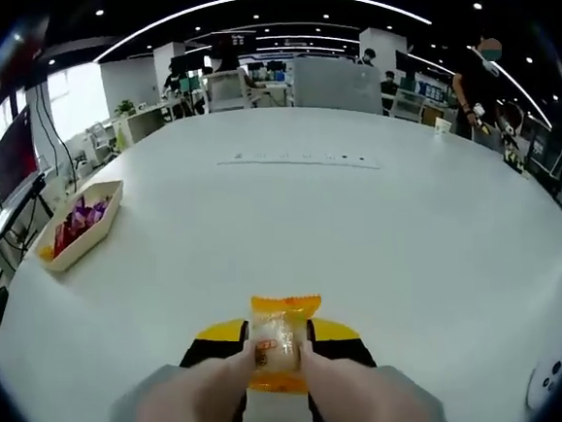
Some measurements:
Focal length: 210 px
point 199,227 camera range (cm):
22
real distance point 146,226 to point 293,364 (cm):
24
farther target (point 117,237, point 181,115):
point 181,115
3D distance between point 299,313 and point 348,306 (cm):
5
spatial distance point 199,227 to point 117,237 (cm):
13
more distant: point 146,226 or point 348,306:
point 146,226
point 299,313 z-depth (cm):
11
